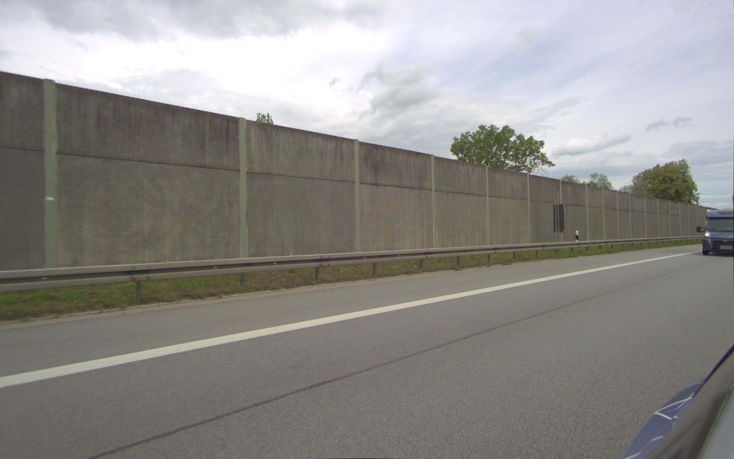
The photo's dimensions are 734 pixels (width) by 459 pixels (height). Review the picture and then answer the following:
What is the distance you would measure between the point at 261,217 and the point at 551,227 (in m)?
17.8

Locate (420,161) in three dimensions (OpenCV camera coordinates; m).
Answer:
(2.30, -2.42, 14.89)

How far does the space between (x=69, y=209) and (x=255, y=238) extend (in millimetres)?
4084

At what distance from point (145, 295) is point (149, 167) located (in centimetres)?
320

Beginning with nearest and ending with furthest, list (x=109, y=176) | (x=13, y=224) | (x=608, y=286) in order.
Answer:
(x=13, y=224) < (x=109, y=176) < (x=608, y=286)

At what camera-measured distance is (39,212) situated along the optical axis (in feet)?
24.7

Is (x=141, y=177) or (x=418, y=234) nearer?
(x=141, y=177)

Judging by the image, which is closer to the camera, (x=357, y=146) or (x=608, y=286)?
(x=608, y=286)

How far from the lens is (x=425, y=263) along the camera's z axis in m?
13.0

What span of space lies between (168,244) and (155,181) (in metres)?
1.47

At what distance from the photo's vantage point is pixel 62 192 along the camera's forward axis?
7760mm

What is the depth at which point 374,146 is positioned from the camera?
13.4 metres

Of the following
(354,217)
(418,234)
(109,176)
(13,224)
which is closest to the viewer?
(13,224)

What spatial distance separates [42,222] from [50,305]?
213 centimetres

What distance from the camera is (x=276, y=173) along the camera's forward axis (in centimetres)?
1087

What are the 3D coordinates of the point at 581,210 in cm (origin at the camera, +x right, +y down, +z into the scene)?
(1423, -94, 2459)

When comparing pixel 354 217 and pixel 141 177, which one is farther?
pixel 354 217

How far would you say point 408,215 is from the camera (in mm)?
14359

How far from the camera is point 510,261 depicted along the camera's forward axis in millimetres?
15042

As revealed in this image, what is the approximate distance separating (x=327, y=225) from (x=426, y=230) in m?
4.74

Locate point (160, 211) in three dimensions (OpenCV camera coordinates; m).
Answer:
(-4.73, -0.31, 8.92)

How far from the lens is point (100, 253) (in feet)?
26.7

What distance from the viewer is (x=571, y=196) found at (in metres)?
23.7
